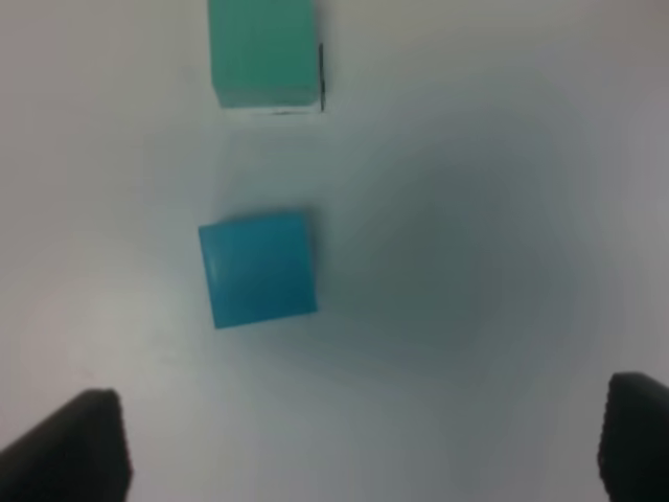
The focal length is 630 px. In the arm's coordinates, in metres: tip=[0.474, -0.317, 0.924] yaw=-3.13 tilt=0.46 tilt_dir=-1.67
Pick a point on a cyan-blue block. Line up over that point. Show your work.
Cyan-blue block: at (258, 269)
Going straight down, the gripper lands at: (310, 341)
Error right in the image ≈ -0.022 m
Error up in the image ≈ 0.031 m
Image right, in the arm's axes = (cos(yaw), sin(yaw)) = (cos(-3.13), sin(-3.13)) = (-1.000, -0.012)
Image up, in the arm's axes = (-sin(yaw), cos(yaw)) = (0.012, -1.000)
Move = error right × image right + error up × image up = -0.022 × (-1.000, -0.012) + 0.031 × (0.012, -1.000) = (0.022, -0.031) m
New position = tip + move = (0.474, -0.317) + (0.022, -0.031) = (0.496, -0.348) m
Distance to move = √(0.022² + (-0.031)²) = 0.038 m
Lined up already (within 0.02 m)? 0.038 ≥ 0.02, so no
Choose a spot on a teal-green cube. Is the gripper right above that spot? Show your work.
Teal-green cube: at (263, 39)
Going straight down, the gripper lands at: (310, 341)
Error right in the image ≈ -0.020 m
Error up in the image ≈ 0.121 m
Image right, in the arm's axes = (cos(yaw), sin(yaw)) = (cos(-3.13), sin(-3.13)) = (-1.000, -0.012)
Image up, in the arm's axes = (-sin(yaw), cos(yaw)) = (0.012, -1.000)
Move = error right × image right + error up × image up = -0.020 × (-1.000, -0.012) + 0.121 × (0.012, -1.000) = (0.021, -0.121) m
New position = tip + move = (0.474, -0.317) + (0.021, -0.121) = (0.495, -0.438) m
Distance to move = √(0.021² + (-0.121)²) = 0.123 m
Lined up (within 0.02 m)? 0.123 ≥ 0.02, so no
